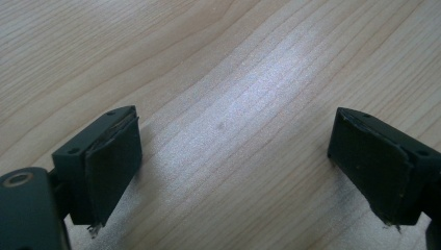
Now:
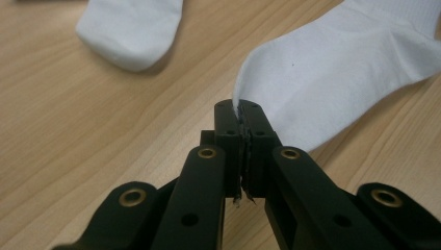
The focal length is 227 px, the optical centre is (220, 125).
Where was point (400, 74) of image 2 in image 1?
out of view
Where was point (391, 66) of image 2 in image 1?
out of view
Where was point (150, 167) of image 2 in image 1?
[243, 68]
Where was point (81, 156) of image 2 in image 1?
[154, 48]
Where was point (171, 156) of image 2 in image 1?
[269, 58]
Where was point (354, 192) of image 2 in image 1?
out of view
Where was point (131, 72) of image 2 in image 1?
out of view
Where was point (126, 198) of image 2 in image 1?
on the gripper
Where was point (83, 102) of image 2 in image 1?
out of view
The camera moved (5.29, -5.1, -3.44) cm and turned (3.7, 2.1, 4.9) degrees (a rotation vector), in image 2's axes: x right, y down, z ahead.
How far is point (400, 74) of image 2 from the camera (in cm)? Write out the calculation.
Same point in image 1: out of view, so can't triangulate
Depth ≈ 17.5 cm
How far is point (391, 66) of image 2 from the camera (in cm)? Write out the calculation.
Same point in image 1: out of view, so can't triangulate
Depth ≈ 17.1 cm
